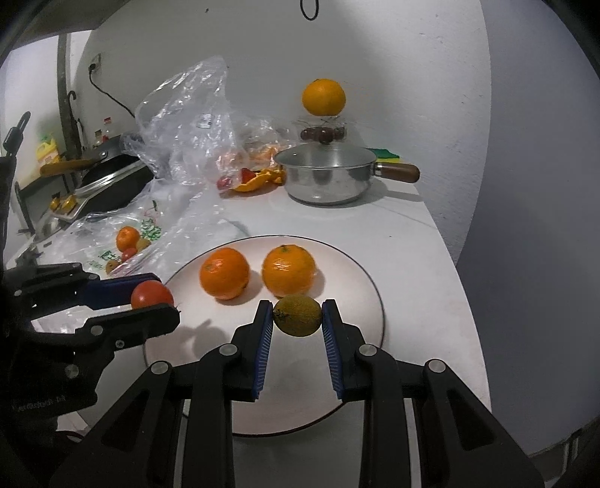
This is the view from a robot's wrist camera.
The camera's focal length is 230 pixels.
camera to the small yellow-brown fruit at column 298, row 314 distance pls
4.3 in.
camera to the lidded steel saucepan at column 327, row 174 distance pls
11.9 in.
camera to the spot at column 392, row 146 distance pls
21.3 in.
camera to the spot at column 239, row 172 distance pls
15.3 in.
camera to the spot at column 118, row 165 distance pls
17.0 in.
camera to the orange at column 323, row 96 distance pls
15.8 in.
